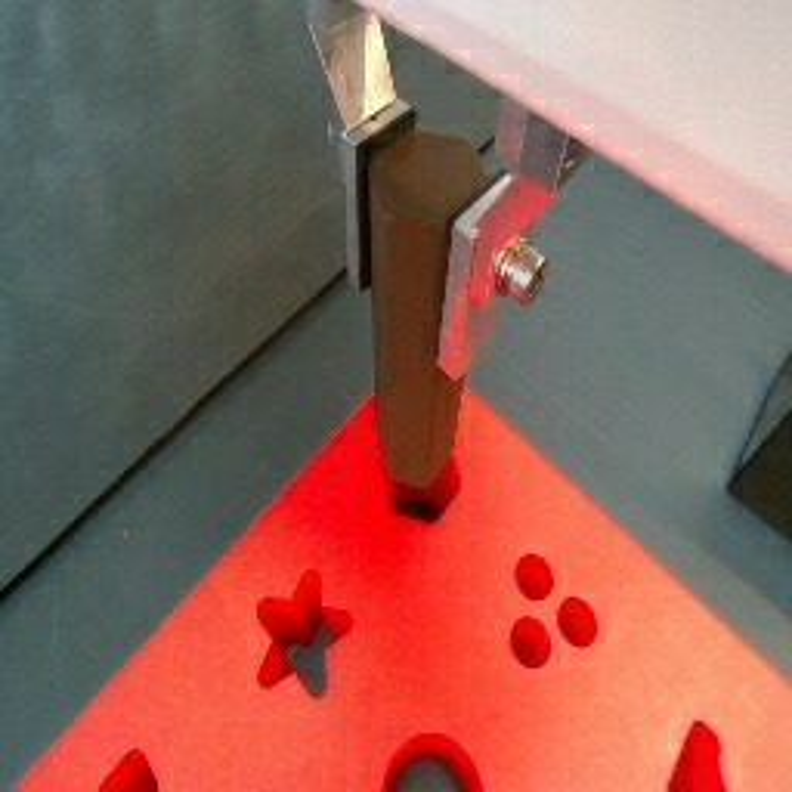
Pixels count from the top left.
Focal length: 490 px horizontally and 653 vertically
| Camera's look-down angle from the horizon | 53° |
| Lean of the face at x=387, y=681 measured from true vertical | 89° |
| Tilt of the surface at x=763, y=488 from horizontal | 90° |
